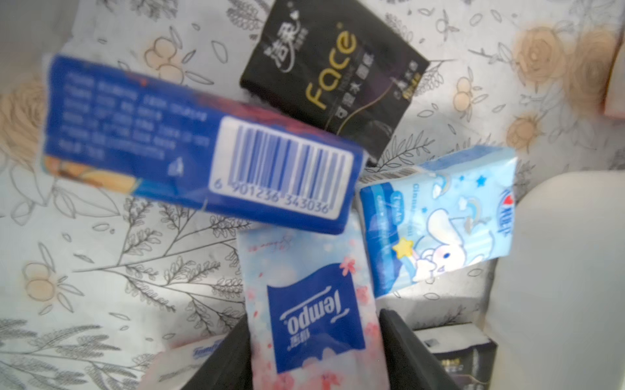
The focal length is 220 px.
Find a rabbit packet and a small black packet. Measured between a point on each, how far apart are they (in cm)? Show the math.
Rabbit packet: at (437, 214), depth ~ 9.2 cm
Small black packet: at (333, 68), depth ~ 8.0 cm
Offset in the image plane ~ 6.8 cm
Depth offset = 9.2 - 8.0 = 1.2 cm
Straight-line distance = sqrt(offset in the image plane**2 + depth offset**2) = sqrt(6.8**2 + 1.2**2) = 6.9 cm
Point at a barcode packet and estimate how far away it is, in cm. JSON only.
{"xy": [144, 137], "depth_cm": 5.1}
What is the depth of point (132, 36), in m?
0.088
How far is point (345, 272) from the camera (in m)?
0.084
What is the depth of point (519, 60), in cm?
11.9
